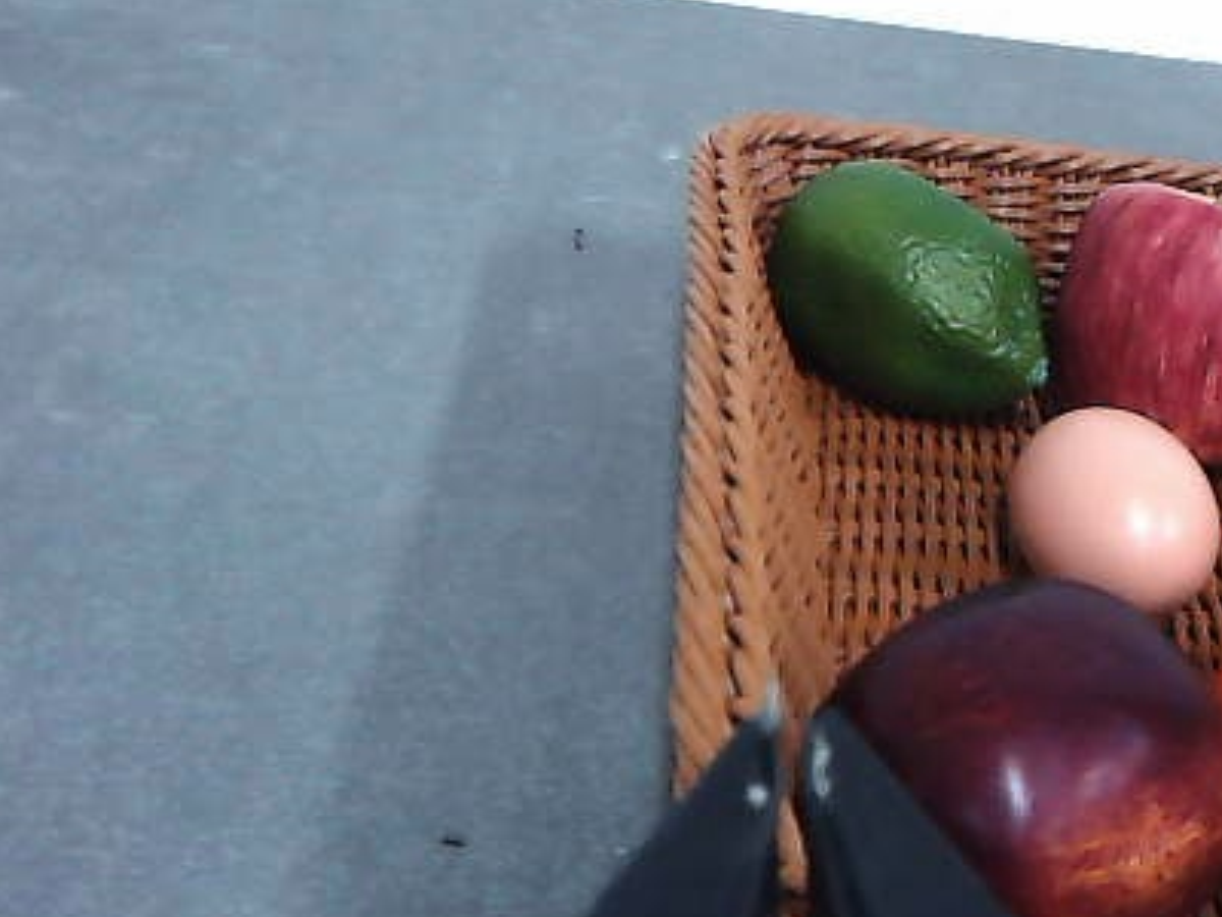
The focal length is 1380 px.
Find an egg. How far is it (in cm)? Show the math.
Position in the image: (1116, 515)
Edges: (1014, 467), (1218, 540)
Size in the image = sqrt((1218 - 1014)**2 + (540 - 467)**2) = 217 px
Real size ~ 4.7 cm
Depth = focal length * real size / size in the image = 1380 * 4.7 / 217 = 29.9 cm
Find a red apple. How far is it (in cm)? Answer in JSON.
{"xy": [1199, 310], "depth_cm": 33.6}
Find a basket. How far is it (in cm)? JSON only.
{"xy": [838, 515], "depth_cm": 33.8}
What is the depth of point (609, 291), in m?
0.437
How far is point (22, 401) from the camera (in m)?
0.345
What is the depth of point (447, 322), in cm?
40.7
